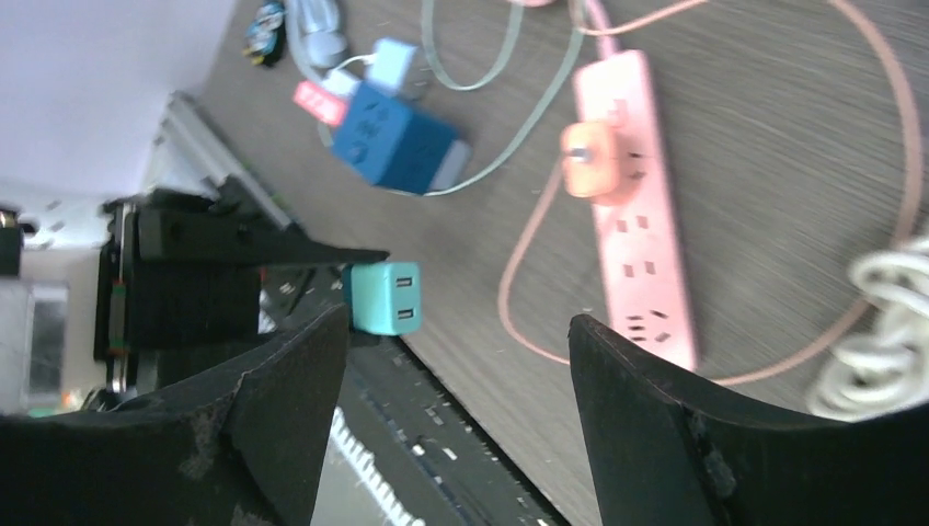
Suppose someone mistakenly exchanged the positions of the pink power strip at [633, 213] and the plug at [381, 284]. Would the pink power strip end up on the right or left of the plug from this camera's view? Left.
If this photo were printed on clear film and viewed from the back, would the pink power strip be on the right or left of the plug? Left.
